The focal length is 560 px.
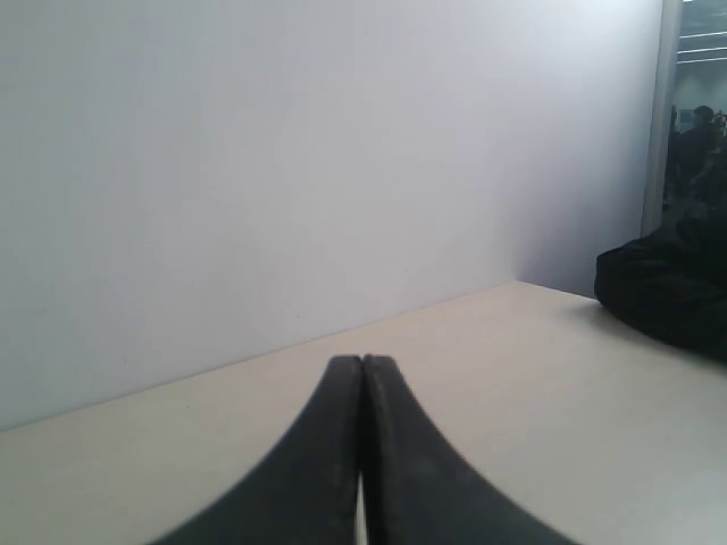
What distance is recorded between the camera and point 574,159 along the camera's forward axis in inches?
46.07

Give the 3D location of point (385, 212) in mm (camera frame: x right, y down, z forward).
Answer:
(38, -55, 888)

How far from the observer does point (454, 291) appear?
1035 mm

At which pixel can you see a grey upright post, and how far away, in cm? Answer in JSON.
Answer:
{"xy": [656, 114], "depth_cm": 133.1}

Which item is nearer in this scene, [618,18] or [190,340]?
[190,340]

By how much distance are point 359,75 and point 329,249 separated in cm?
25.5

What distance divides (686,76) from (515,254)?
640 mm

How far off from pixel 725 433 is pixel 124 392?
0.678 m

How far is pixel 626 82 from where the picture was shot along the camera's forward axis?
1.221 m

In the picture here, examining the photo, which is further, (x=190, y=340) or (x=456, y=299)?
(x=456, y=299)

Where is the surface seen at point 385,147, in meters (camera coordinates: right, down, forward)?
(0.037, -0.154, 0.859)

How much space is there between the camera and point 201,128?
681mm

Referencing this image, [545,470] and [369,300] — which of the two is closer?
[545,470]

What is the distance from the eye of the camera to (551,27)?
3.371 feet

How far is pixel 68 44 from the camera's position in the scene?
58.0 centimetres

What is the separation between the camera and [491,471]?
52.9 cm

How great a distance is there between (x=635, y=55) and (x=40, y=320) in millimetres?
1222

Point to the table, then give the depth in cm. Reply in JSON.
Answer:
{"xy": [545, 376], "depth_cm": 72.2}

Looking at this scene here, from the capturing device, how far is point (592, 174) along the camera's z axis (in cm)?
122.6
